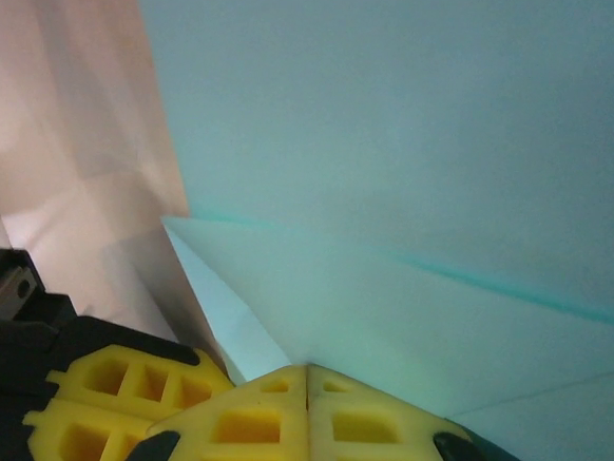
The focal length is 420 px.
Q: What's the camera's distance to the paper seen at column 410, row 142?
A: 5.6cm
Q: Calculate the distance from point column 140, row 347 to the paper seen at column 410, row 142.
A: 10.3cm
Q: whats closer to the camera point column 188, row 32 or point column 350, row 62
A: point column 350, row 62
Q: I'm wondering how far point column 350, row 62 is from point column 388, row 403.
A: 5.6cm
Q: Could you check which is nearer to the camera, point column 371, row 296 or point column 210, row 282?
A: point column 371, row 296
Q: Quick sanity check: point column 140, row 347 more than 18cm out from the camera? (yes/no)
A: no
